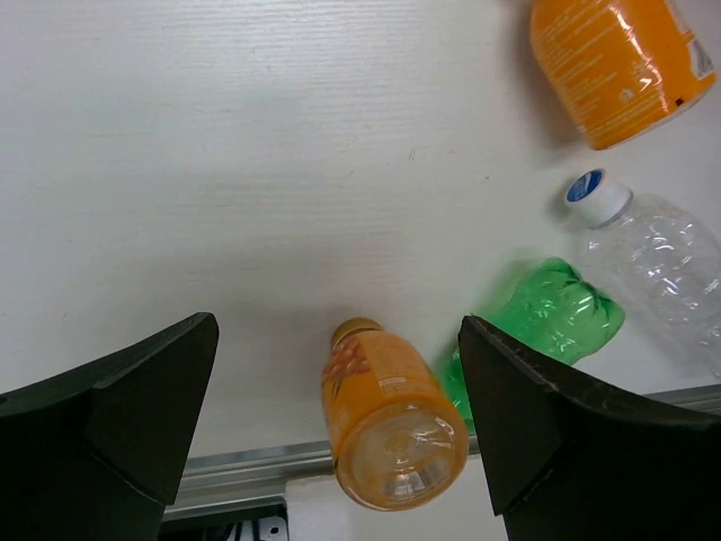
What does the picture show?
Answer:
A dark two-fingered gripper reaches toward a few plastic bottles and an orange container lying on a white surface.
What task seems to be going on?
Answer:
Picking up bottles
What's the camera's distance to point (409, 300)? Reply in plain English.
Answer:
The photo places point (409, 300) at a depth of 300mm.
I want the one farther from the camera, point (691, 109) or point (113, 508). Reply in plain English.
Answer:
Between point (691, 109) and point (113, 508), the one lying at greater depth is point (691, 109).
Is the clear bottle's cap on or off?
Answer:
The clear bottle has its white cap on.
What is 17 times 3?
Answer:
Fifty-one
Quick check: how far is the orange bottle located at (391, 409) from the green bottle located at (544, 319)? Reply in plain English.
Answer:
A straight line from the orange bottle located at (391, 409) to the green bottle located at (544, 319) would be 126mm long.
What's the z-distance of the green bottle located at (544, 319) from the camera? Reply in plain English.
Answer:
The z-distance from the camera to the green bottle located at (544, 319) is 261mm.
